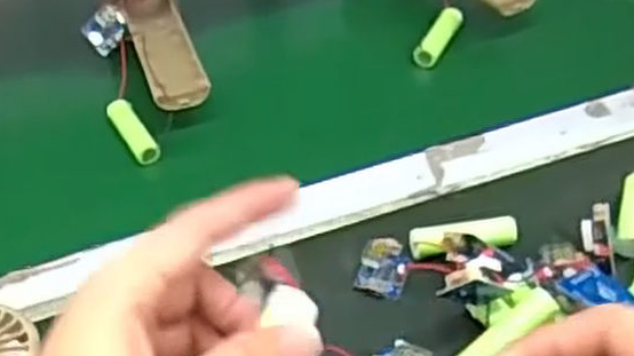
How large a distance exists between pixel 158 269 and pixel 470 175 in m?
0.263

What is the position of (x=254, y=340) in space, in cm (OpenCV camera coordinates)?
(-2.0, 5.2, 29.3)

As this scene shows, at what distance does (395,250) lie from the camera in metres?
0.457

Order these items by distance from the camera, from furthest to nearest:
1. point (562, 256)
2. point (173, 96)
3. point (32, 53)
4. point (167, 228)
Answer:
point (32, 53) → point (173, 96) → point (562, 256) → point (167, 228)

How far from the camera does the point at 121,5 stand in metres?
0.596

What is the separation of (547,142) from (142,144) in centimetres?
22.8

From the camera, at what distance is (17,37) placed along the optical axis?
120.8 centimetres

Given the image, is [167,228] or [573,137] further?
[573,137]

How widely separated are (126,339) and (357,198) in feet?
0.804

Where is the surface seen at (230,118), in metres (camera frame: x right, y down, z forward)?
(-0.118, -0.080, 1.239)

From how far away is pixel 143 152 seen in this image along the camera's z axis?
20.59 inches

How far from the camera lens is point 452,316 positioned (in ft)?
1.448

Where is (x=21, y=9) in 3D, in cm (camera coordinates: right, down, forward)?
(-39.0, -22.3, 118.3)

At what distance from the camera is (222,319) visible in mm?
323

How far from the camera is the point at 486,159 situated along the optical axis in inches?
20.54

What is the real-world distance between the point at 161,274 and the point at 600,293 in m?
0.211

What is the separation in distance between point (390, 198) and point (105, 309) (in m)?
0.253

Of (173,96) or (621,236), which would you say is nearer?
(621,236)

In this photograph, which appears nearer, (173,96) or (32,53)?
(173,96)

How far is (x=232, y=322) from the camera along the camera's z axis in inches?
12.68

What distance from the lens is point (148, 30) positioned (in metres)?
0.577

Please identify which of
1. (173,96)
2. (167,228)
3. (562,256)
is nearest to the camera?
(167,228)
